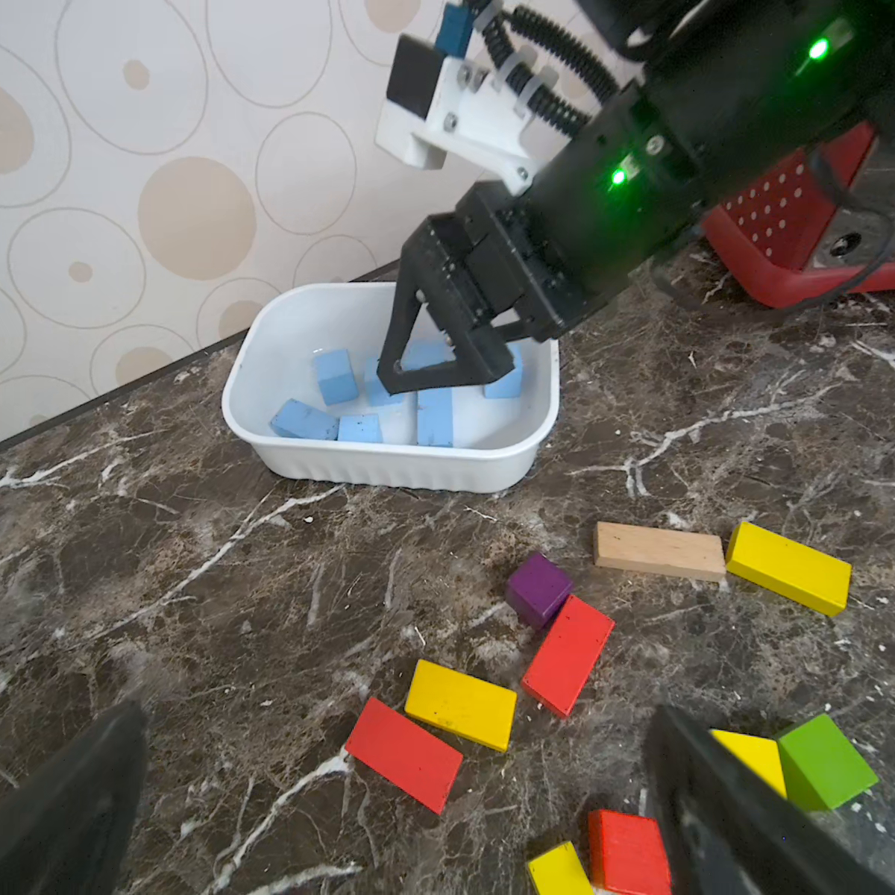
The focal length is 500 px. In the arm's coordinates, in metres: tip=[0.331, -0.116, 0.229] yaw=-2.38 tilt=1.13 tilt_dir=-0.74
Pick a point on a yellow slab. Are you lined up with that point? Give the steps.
Yellow slab: at (459, 703)
Spot straight below the gripper: (453, 814)
Gap right in the picture ≈ 0.007 m
Gap up in the picture ≈ 0.048 m
Picture right, in the arm's axes = (cos(yaw), sin(yaw)) = (cos(-2.38), sin(-2.38)) = (-0.724, -0.690)
Picture up, in the arm's axes = (-sin(yaw), cos(yaw)) = (0.690, -0.724)
Move = gap right * picture right + gap up * picture up = 0.007 * (-0.724, -0.690) + 0.048 * (0.690, -0.724) = (0.028, -0.040) m
Target = tip + move = (0.331, -0.116) + (0.028, -0.040) = (0.359, -0.156) m
Distance to move = sqrt(0.028^2 + (-0.040)^2) = 0.049 m
Lined up (within 0.02 m)? 0.049 >= 0.02, so no
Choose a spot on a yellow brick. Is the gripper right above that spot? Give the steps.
Yellow brick: at (548, 865)
Spot straight below the gripper: (453, 814)
Gap right in the picture ≈ 0.045 m
Gap up in the picture ≈ -0.021 m
Picture right, in the arm's axes = (cos(yaw), sin(yaw)) = (cos(-2.38), sin(-2.38)) = (-0.724, -0.690)
Picture up, in the arm's axes = (-sin(yaw), cos(yaw)) = (0.690, -0.724)
Move = gap right * picture right + gap up * picture up = 0.045 * (-0.724, -0.690) + (-0.021) * (0.690, -0.724) = (-0.047, -0.016) m
Target = tip + move = (0.331, -0.116) + (-0.047, -0.016) = (0.284, -0.132) m
Distance to move = sqrt((-0.047)^2 + (-0.016)^2) = 0.050 m
Lined up (within 0.02 m)? 0.050 >= 0.02, so no
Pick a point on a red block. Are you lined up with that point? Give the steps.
Red block: at (389, 740)
Spot straight below the gripper: (453, 814)
Gap right in the picture ≈ -0.033 m
Gap up in the picture ≈ 0.031 m
Picture right, in the arm's axes = (cos(yaw), sin(yaw)) = (cos(-2.38), sin(-2.38)) = (-0.724, -0.690)
Picture up, in the arm's axes = (-sin(yaw), cos(yaw)) = (0.690, -0.724)
Move = gap right * picture right + gap up * picture up = -0.033 * (-0.724, -0.690) + 0.031 * (0.690, -0.724) = (0.045, 0.000) m
Target = tip + move = (0.331, -0.116) + (0.045, 0.000) = (0.376, -0.116) m
Distance to move = sqrt(0.045^2 + 0.000^2) = 0.045 m
Lined up (within 0.02 m)? 0.045 >= 0.02, so no
